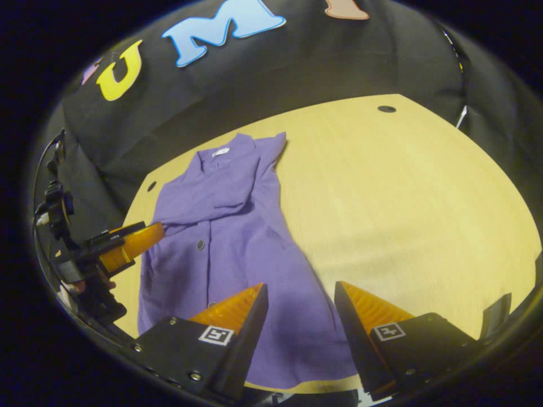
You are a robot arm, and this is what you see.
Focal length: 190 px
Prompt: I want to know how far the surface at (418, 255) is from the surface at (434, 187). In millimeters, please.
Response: 131 mm.

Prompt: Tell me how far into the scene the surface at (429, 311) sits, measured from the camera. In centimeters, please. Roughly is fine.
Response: 11 cm.

